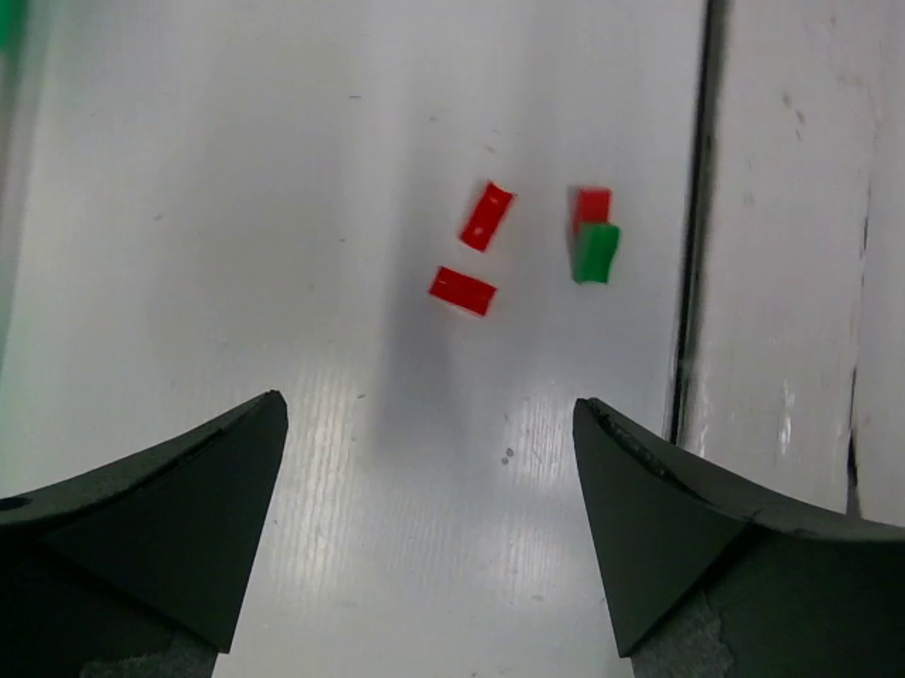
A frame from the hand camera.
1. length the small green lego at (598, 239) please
~3.1 centimetres.
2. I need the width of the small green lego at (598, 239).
~2.1 centimetres.
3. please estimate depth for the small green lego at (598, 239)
~27.6 centimetres.
